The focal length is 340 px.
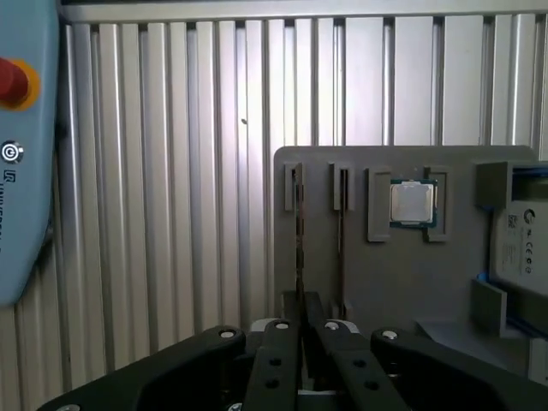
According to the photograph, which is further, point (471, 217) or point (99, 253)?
point (99, 253)

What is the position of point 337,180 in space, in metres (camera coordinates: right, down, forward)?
(0.047, -0.022, 0.254)

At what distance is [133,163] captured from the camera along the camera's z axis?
0.28 m

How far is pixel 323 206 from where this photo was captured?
26.6 cm

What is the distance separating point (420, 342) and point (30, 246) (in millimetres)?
277

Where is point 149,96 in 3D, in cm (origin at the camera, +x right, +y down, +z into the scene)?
(-10.2, -9.2, 27.4)

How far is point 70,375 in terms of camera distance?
29.6cm

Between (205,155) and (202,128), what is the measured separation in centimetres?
2.2

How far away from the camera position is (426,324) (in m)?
0.27

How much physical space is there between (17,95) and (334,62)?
0.23m

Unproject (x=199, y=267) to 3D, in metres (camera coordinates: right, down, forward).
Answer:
(-0.063, 0.049, 0.283)

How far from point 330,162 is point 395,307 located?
0.421 ft

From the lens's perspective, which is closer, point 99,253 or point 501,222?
point 501,222

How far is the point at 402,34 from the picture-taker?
26.4 cm

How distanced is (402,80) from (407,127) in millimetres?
37

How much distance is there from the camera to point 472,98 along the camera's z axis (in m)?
0.27

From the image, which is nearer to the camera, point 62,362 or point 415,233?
point 415,233

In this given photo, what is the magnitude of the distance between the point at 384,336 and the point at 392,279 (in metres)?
0.18

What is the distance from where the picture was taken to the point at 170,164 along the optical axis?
0.911 feet

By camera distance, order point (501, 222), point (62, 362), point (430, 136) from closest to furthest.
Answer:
point (501, 222), point (430, 136), point (62, 362)

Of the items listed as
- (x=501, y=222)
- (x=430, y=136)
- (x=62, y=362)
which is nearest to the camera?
(x=501, y=222)

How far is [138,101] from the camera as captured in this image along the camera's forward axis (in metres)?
0.27

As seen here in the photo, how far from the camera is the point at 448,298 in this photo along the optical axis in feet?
0.88
